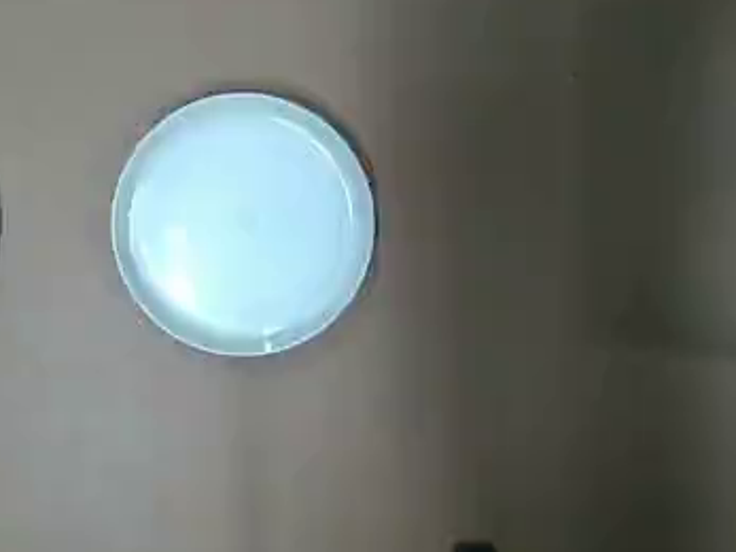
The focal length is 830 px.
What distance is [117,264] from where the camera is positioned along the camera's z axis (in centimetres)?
58.4

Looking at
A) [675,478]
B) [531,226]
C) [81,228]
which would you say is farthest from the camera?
[675,478]

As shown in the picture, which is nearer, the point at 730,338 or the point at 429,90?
the point at 429,90

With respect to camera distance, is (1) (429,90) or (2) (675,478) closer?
(1) (429,90)

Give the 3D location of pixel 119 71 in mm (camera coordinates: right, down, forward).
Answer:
(-175, -145, 565)

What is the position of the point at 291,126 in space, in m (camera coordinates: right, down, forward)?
(-0.054, -0.105, 0.577)

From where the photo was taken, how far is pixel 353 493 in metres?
0.631

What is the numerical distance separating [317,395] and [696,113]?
339 mm

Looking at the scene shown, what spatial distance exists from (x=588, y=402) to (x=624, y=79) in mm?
236

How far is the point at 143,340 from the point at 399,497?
0.229 meters

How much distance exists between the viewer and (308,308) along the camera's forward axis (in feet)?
1.961

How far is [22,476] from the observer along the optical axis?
0.600 m

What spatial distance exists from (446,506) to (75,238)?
345 mm

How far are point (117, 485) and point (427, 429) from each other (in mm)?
240

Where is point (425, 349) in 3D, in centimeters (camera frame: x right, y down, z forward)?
(4.1, 5.4, 62.1)

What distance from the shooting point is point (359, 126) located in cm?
59.2

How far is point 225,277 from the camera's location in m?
0.591

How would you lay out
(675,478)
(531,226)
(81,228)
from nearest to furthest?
(81,228), (531,226), (675,478)

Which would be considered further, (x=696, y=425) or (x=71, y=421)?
(x=696, y=425)

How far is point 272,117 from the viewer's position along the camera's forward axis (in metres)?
0.574

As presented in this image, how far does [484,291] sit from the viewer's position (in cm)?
62.0

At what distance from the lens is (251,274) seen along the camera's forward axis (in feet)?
1.946

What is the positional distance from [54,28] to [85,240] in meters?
0.151
